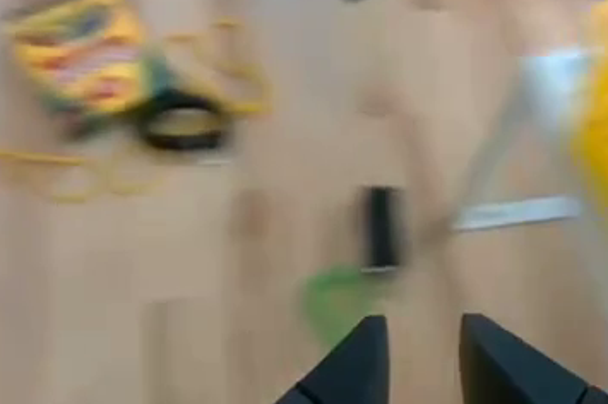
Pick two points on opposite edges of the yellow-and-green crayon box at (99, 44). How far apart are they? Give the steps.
Actual size ≈ 7.5 cm
Opposite edges: (34, 85), (138, 21)
Size in the image = √((138 − 34)² + (85 − 21)²) = 122 px
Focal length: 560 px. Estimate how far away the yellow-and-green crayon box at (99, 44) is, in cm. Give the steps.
Distance = focal length × actual size / size in the image = 560 × 7.5 / 122 = 34.4 cm
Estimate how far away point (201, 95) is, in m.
0.35
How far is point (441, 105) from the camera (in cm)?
38.1
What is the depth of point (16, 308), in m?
0.29
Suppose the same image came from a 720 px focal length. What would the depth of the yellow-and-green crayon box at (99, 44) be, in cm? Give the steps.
Distance = focal length × actual size / size in the image = 720 × 7.5 / 122 = 44.3 cm
